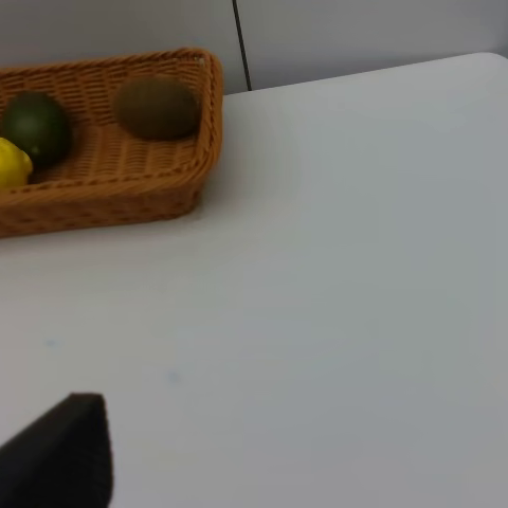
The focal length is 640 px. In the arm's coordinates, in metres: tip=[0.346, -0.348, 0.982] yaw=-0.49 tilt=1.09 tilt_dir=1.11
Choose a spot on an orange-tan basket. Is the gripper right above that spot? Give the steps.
Orange-tan basket: pixel (89, 202)
Spot straight below the gripper: below the picture
Gap right in the picture ≈ -0.193 m
Gap up in the picture ≈ 0.312 m
Picture right, in the arm's axes = (cos(yaw), sin(yaw)) = (cos(-0.49), sin(-0.49)) = (0.882, -0.471)
Picture up, in the arm's axes = (-sin(yaw), cos(yaw)) = (0.471, 0.882)
Move = gap right × picture right + gap up × picture up = -0.193 × (0.882, -0.471) + 0.312 × (0.471, 0.882) = (-0.023, 0.366) m
New position = tip + move = (0.346, -0.348) + (-0.023, 0.366) = (0.323, 0.018) m
Length of the move = √((-0.023)² + 0.366²) = 0.367 m
Lined up (within 0.02 m)? 0.367 ≥ 0.02, so no
